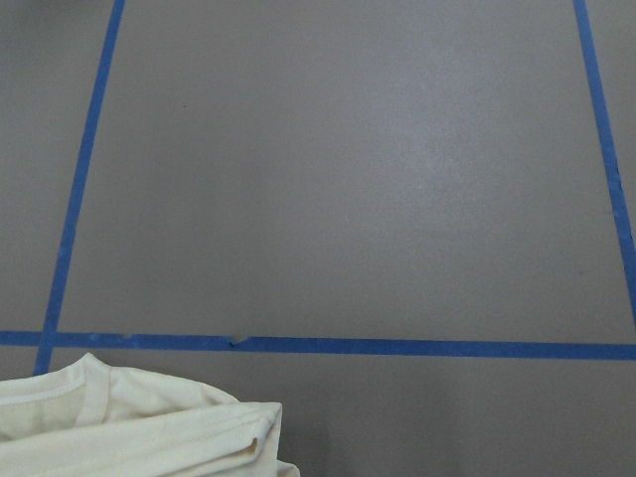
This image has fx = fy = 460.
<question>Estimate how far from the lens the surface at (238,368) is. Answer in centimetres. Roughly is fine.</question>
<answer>30</answer>
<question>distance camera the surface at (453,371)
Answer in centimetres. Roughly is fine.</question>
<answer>29</answer>
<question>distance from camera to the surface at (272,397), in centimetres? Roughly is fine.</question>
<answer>29</answer>
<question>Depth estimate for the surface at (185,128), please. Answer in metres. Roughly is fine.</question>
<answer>0.36</answer>
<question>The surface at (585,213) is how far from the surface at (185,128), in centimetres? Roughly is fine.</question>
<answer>30</answer>
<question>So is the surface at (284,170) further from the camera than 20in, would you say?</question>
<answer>no</answer>
